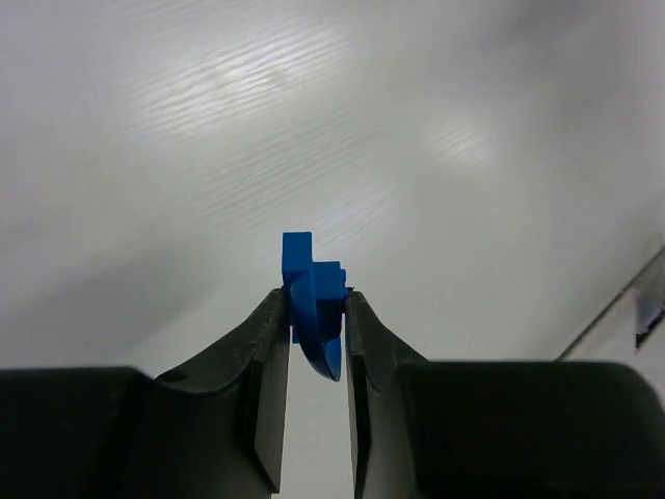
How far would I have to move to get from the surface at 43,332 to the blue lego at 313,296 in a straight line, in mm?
Straight line: 150mm.
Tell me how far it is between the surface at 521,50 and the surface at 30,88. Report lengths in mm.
About 334mm.
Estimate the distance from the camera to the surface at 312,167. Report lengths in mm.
I'd estimate 251mm.
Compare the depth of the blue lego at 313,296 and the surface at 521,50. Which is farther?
My answer is the surface at 521,50.
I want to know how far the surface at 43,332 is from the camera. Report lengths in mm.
193mm.
